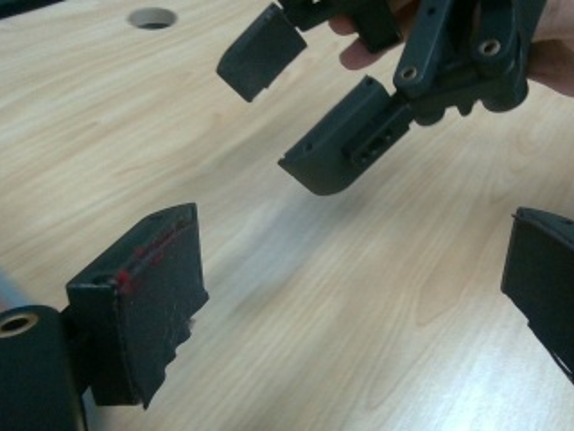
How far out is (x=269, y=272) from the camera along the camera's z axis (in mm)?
245

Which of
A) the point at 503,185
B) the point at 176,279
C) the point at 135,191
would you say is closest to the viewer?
the point at 176,279

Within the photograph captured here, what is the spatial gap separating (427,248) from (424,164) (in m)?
0.085

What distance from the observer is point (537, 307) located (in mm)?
84

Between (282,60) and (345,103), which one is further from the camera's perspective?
(282,60)

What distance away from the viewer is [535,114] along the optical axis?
36.9cm

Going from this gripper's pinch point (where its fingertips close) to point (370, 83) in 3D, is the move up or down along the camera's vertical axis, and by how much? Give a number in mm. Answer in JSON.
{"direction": "up", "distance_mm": 49}

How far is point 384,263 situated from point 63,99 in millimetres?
292

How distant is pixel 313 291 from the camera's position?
23.8 cm

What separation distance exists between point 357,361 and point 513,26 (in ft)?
0.570

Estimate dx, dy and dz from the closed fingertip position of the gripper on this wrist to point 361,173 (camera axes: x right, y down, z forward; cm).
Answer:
(0.7, -2.2, 1.9)

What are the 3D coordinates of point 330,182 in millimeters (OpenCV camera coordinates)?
(15, -11, 129)

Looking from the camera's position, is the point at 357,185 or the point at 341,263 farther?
the point at 357,185

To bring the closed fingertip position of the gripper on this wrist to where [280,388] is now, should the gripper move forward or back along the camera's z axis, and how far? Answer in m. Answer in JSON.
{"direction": "forward", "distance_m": 0.090}

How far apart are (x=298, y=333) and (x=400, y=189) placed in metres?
0.139

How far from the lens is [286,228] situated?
0.874ft

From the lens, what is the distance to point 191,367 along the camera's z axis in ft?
0.679

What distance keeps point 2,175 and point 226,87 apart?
0.606ft

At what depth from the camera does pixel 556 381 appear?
208 millimetres

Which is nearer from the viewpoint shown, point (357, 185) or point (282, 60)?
point (282, 60)

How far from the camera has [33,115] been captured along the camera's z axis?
12.65 inches

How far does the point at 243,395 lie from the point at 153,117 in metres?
0.233

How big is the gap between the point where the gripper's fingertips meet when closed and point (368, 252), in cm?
15.1

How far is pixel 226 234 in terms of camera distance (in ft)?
0.857

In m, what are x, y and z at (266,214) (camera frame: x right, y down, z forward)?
(-0.014, -0.001, 0.273)

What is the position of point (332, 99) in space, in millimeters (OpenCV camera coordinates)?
(43, -108, 360)

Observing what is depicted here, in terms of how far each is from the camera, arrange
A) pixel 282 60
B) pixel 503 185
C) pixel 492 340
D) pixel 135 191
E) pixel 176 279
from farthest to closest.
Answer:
pixel 503 185 > pixel 135 191 > pixel 492 340 > pixel 282 60 > pixel 176 279
